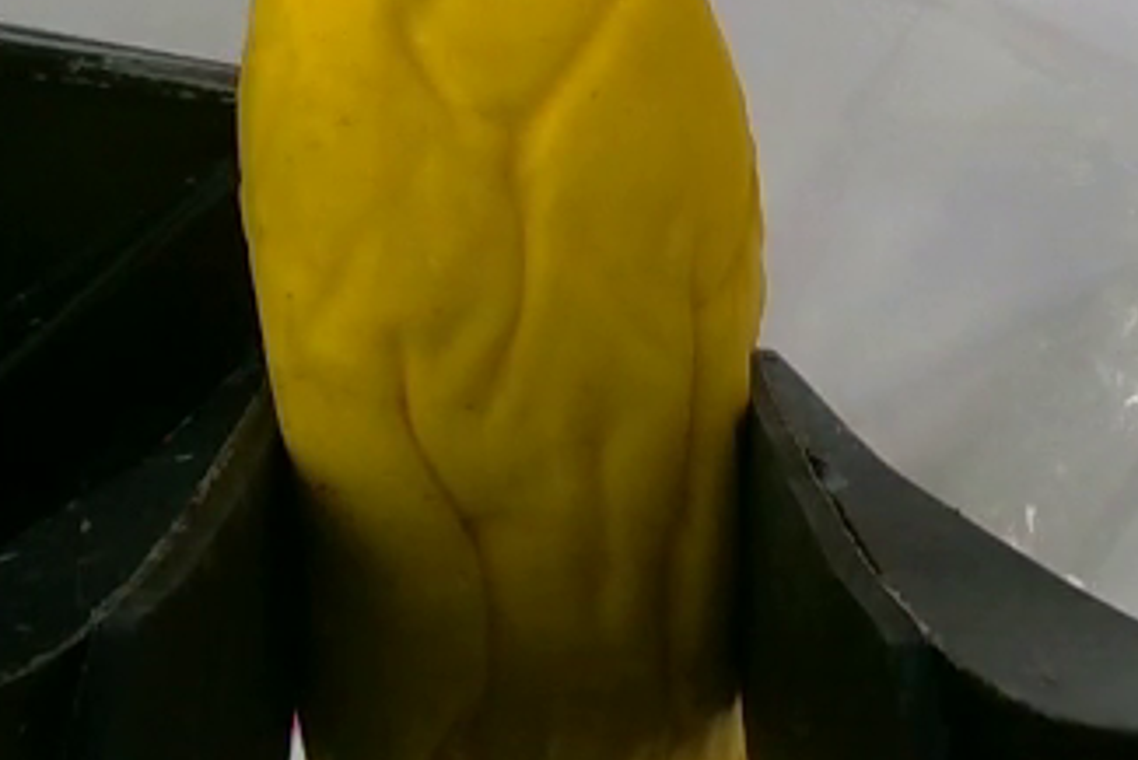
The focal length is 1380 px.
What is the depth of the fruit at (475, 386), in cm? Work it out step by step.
Actual size ≈ 4.0 cm
Endpoints: (279, 409), (752, 355)
Size in the image = √((752 - 279)² + (409 - 355)²) = 476 px
Depth = focal length · actual size / size in the image = 1380 · 4.0 / 476 = 11.6 cm
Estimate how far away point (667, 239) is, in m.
0.110
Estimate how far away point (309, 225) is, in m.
0.107
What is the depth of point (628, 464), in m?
0.111
